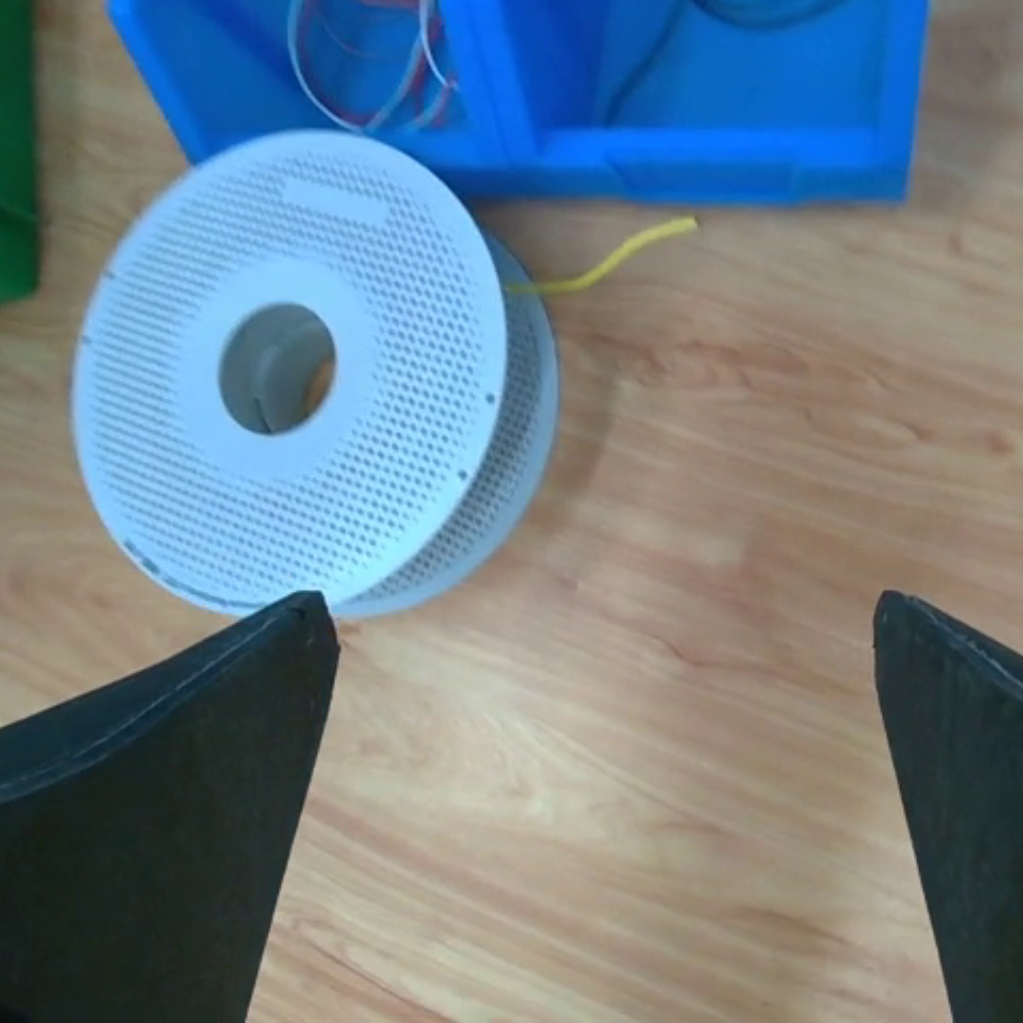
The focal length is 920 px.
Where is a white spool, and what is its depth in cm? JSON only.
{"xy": [307, 261], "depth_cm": 37.1}
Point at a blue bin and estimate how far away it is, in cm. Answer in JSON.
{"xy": [627, 101], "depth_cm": 41.0}
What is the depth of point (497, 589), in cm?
40.3
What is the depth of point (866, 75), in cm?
38.3
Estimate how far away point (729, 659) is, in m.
0.374
